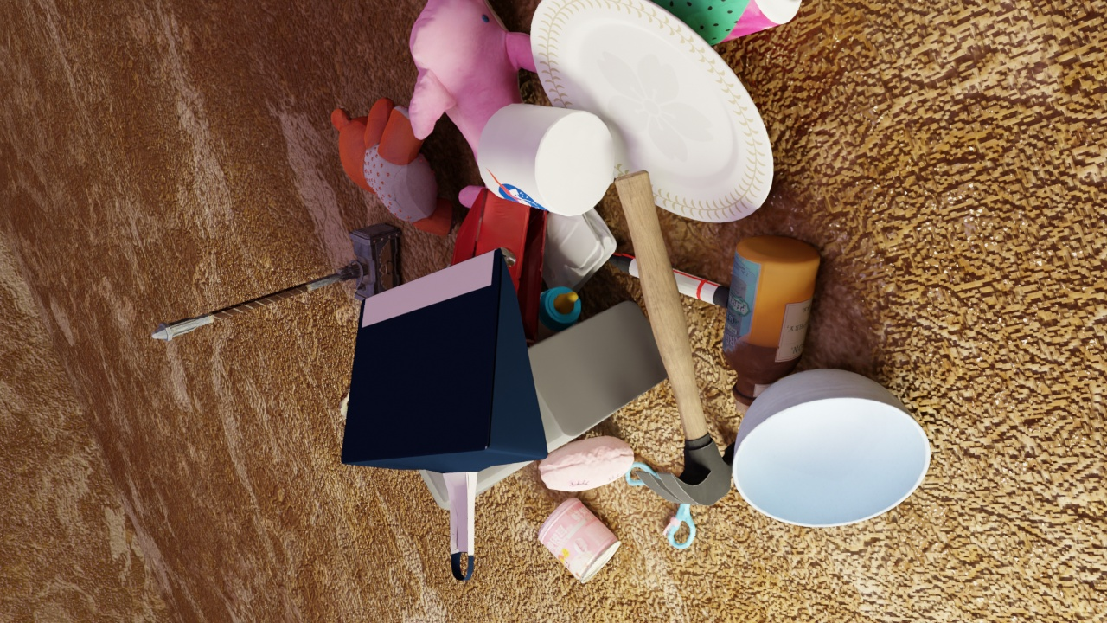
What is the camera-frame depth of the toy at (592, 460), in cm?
87.5
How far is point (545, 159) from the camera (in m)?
0.690
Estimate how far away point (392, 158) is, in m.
0.876
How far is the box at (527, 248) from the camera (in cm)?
82.4
